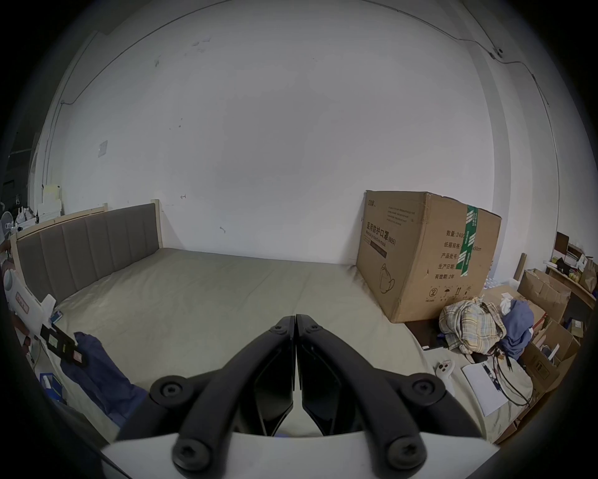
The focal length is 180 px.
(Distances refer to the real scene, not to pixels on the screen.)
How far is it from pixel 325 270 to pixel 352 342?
22.29 inches

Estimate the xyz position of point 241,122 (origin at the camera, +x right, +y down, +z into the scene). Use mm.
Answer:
(-375, -766, 953)

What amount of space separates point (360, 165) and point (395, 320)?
88.7 centimetres

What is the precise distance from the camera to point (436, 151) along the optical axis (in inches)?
36.59

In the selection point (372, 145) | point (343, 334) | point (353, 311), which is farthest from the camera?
point (372, 145)

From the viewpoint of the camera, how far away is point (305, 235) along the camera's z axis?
1.14m

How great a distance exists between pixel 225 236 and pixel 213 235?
10.1cm

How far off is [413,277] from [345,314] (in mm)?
291

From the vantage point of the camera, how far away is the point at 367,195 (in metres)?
1.04

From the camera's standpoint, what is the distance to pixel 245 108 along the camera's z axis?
0.93 metres

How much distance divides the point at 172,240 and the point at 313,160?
3.931 feet

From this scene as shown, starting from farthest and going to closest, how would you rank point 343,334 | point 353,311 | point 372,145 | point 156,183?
1. point 156,183
2. point 372,145
3. point 353,311
4. point 343,334

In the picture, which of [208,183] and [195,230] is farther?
[195,230]

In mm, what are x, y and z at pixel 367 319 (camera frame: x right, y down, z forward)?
(265, 306, 610)

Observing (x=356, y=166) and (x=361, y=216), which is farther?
(x=361, y=216)

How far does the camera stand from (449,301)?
547 mm

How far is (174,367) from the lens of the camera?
0.31 m

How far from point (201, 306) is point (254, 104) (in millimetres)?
1191

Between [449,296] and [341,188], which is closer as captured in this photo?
[449,296]

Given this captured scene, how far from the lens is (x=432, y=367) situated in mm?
341

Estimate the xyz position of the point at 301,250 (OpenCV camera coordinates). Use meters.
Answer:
(0.015, 0.071, 1.165)

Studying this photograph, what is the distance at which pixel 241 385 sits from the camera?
4.6 cm

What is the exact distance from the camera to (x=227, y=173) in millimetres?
1046
